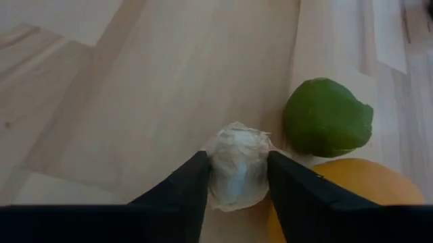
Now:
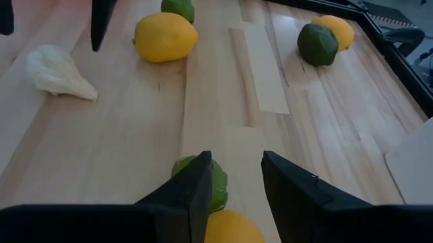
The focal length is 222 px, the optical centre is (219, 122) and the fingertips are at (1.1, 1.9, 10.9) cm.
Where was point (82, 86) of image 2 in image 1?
out of view
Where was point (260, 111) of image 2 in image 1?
[377, 60]
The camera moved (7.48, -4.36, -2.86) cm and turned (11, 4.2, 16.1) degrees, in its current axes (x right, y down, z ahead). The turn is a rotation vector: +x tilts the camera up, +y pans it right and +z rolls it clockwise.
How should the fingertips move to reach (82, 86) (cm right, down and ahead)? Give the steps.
Match in image 1: out of view, so can't triangulate
Depth by eye ≈ 22.5 cm
Right of the camera = (x - centre x) * depth / focal length = (82 - 219) * 22.5 / 222 = -13.9 cm
Down from the camera = (y - centre y) * depth / focal length = (86 - 122) * 22.5 / 222 = -3.6 cm
Offset = (right, down, depth) - fingertips = (-13.9, -3.6, 22.5) - (1.1, 1.9, 10.9) = (-15.0, -5.5, 11.6) cm
If I closed now, would that point be between the fingertips? no
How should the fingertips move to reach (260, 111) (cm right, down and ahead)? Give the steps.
Match in image 1: (377, 60)
Lens distortion: small
Without the rotation = (377, 60) rotated by (-11, -4.2, -16.1) degrees = (332, 70)
Disparity in x = 332 - 260 = 72 px
Pixels from centre = 332 - 219 = 113 px
Depth = (focal length * move right - pixels from centre * move ahead) / disparity = (222 * 7.48 - 113 * (-2.86)) / 72 = (1660.56 - (-323.18)) / 72 = 1983.74 / 72 = 27.6 cm
Right of the camera ≈ 5.0 cm
Down from the camera ≈ -1.5 cm
Offset = (right, down, depth) - fingertips = (5.0, -1.5, 27.6) - (1.1, 1.9, 10.9) = (3.9, -3.4, 16.7) cm
If I closed now, would that point be between the fingertips? no
